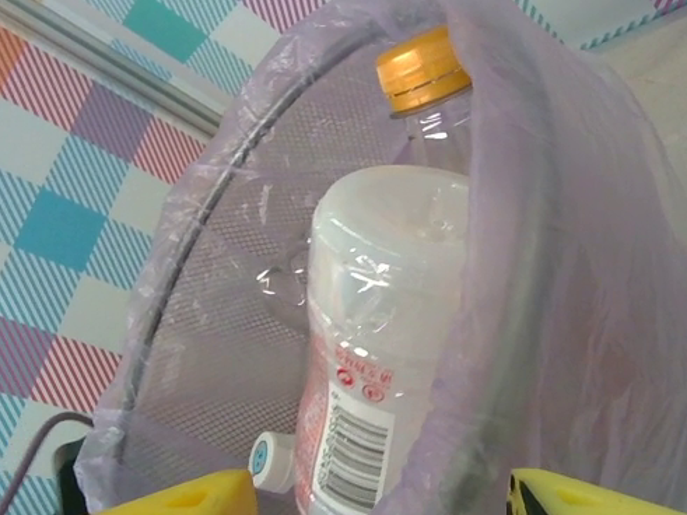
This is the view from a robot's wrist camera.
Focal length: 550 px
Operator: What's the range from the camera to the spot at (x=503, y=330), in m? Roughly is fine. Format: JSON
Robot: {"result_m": 0.11}
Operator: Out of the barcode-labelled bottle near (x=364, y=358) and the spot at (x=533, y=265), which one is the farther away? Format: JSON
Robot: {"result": "barcode-labelled bottle near (x=364, y=358)"}
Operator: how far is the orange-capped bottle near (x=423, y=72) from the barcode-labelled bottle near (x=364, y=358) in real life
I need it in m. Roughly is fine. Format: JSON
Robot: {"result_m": 0.08}
